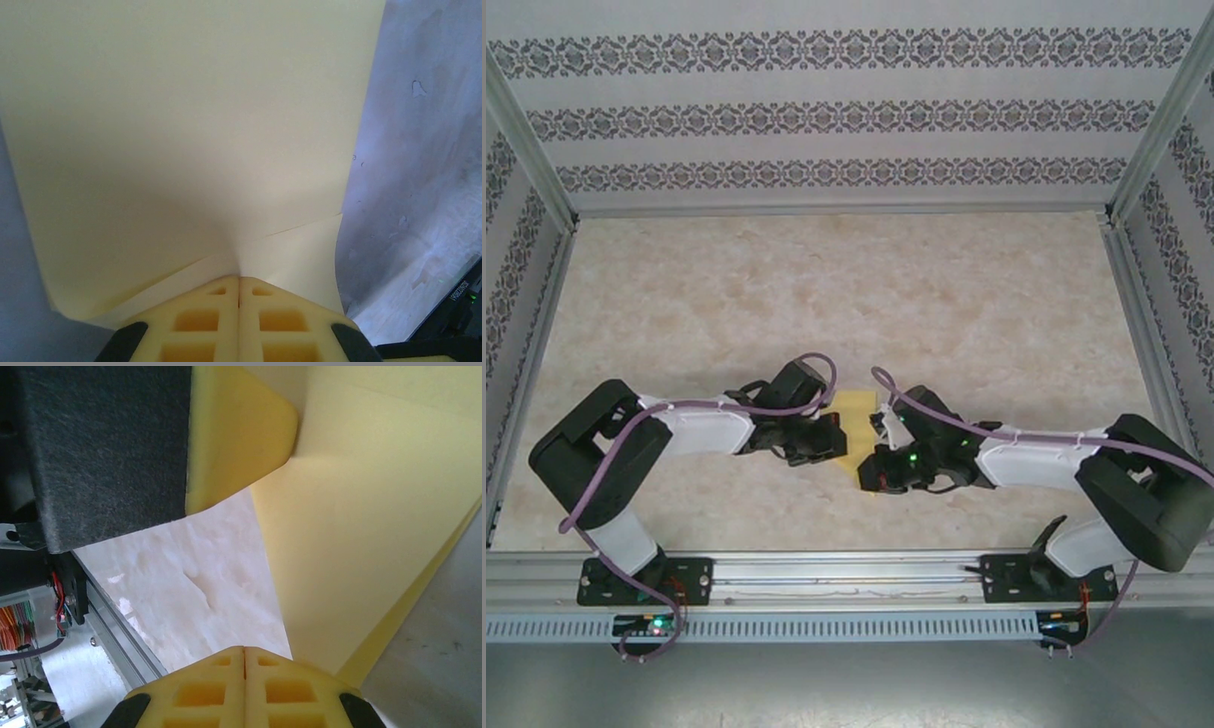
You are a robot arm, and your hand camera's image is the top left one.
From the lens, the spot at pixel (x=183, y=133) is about 2.7 inches away.
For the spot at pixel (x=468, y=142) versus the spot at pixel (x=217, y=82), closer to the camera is the spot at pixel (x=217, y=82).
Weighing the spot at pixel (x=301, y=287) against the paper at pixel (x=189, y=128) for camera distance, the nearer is the paper at pixel (x=189, y=128).
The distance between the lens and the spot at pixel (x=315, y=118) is 3.7 inches.
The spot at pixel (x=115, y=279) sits 2.8 inches from the camera.
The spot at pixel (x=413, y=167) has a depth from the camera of 6.0 inches.
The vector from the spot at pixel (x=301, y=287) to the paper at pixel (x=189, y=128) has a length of 3.3 inches.
